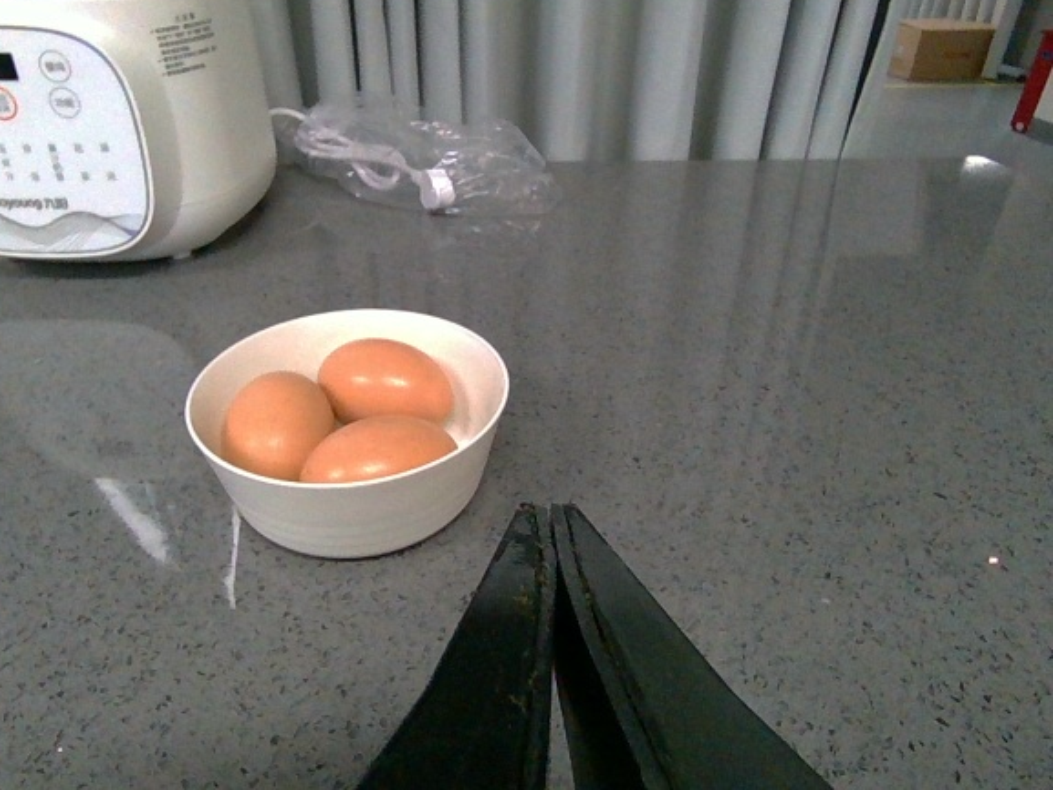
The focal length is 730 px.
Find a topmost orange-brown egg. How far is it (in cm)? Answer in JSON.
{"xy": [373, 378], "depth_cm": 28.6}
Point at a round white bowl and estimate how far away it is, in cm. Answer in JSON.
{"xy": [373, 517], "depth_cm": 23.2}
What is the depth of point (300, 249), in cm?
50.6
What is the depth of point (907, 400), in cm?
33.8
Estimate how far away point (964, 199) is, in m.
0.580
